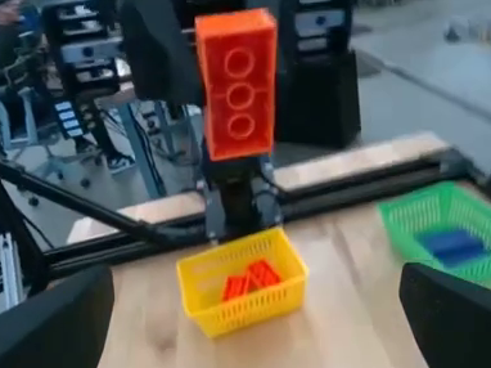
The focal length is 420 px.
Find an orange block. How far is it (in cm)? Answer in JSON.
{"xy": [234, 34], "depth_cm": 18.0}
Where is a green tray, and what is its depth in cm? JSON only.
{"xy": [440, 207], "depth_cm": 58.5}
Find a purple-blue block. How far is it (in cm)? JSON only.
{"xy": [454, 246], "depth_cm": 51.3}
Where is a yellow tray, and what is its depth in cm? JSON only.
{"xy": [206, 269], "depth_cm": 57.6}
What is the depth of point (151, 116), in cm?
295.9
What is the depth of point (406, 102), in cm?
313.0
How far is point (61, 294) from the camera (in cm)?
8.4
